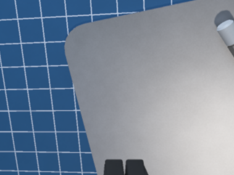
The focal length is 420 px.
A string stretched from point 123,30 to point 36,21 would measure 5.0 cm.
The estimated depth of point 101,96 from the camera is 24.9 cm.
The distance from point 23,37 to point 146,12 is 7.3 cm.
